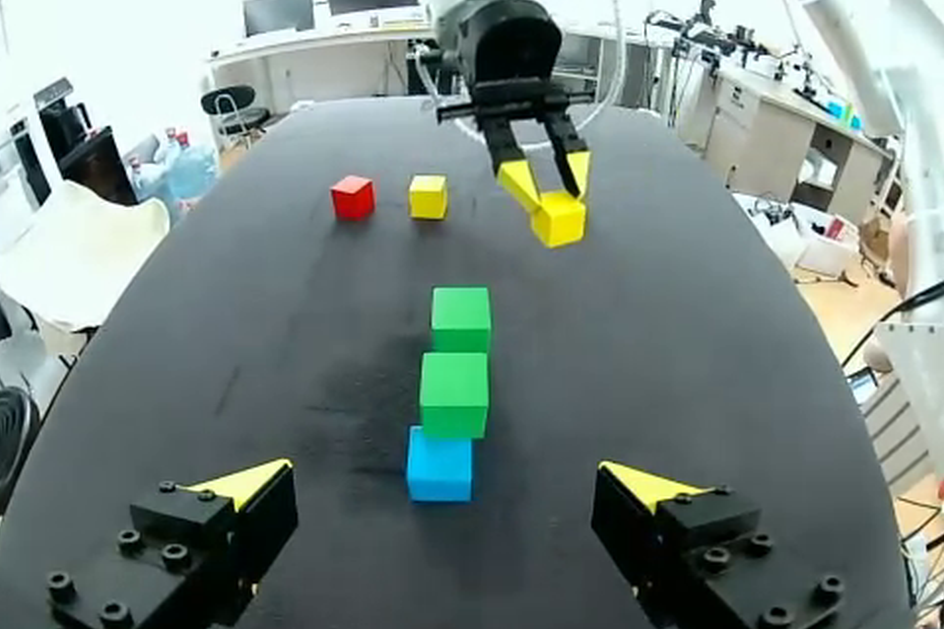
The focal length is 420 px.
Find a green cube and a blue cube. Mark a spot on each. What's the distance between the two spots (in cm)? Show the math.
Green cube: at (452, 377), depth ≈ 19.1 cm
Blue cube: at (438, 464), depth ≈ 18.8 cm
Difference across the image ≈ 4.2 cm
Depth difference = 19.1 − 18.8 = 0.3 cm
Straight-line distance = √(difference across the image² + depth difference²) = √(4.2² + 0.3²) = 4.2 cm
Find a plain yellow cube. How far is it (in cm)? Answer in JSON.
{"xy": [562, 213], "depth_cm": 28.3}
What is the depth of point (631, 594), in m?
0.16
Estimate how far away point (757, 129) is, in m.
1.33
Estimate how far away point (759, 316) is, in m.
0.29
